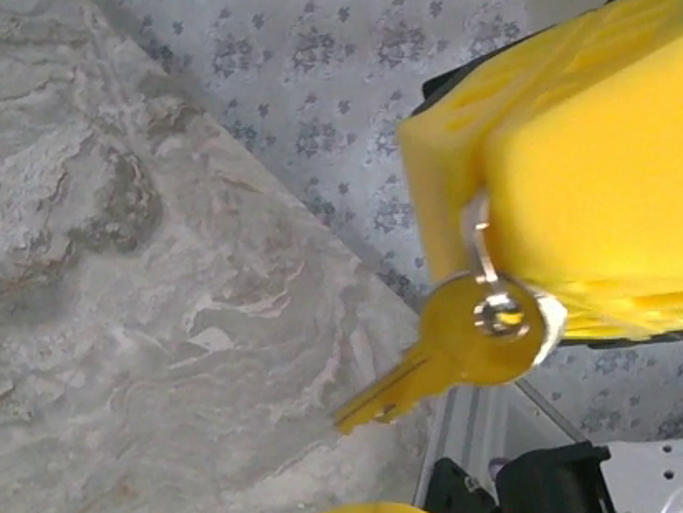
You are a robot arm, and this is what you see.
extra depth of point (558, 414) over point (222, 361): 28.6 cm
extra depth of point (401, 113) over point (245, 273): 12.2 cm
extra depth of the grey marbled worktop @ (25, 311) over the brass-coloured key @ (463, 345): 28.7 cm
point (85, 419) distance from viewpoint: 36.1 cm
